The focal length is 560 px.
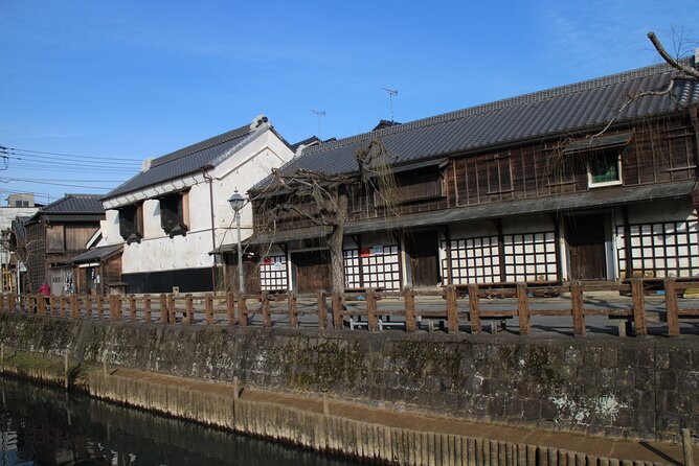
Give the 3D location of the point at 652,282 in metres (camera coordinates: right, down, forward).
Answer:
(7.97, 1.31, 14.79)

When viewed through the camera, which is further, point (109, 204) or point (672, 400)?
point (109, 204)

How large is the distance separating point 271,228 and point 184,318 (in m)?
9.74

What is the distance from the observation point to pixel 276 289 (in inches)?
1136

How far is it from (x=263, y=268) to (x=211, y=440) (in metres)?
16.7

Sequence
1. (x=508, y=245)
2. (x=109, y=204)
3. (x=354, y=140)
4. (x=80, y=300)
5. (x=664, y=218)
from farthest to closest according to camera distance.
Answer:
(x=109, y=204) > (x=354, y=140) > (x=80, y=300) > (x=508, y=245) > (x=664, y=218)

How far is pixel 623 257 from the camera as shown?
61.0 ft

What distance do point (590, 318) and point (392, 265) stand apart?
1197 centimetres

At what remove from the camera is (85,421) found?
16.1 m

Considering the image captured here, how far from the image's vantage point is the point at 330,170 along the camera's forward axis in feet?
89.6

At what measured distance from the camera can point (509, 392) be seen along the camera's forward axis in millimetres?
9633

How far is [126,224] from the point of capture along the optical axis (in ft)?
121

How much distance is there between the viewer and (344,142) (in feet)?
105

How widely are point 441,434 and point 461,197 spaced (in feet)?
46.8

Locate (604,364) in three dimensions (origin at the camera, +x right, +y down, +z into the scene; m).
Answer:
(4.05, 2.09, 8.93)

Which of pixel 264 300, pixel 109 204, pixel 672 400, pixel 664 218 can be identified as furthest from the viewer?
pixel 109 204

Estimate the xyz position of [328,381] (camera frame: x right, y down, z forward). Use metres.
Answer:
(-0.47, 3.27, 12.33)

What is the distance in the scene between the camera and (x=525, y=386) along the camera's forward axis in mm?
9492

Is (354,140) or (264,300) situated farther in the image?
(354,140)

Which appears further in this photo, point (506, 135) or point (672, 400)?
point (506, 135)

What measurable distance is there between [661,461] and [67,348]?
21.2 meters

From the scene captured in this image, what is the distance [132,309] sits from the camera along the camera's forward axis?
796 inches

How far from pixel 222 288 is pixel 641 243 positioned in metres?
19.3
